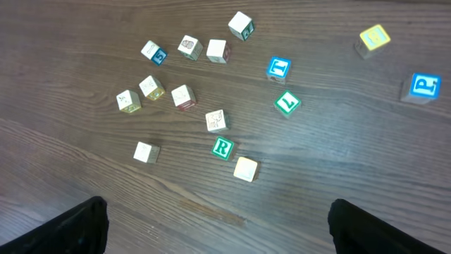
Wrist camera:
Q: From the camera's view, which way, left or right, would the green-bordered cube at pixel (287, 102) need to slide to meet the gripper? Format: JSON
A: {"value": "left"}
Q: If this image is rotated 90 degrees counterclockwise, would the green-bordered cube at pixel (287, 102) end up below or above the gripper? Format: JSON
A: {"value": "above"}
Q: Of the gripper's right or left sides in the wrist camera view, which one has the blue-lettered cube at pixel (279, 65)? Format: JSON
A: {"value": "right"}
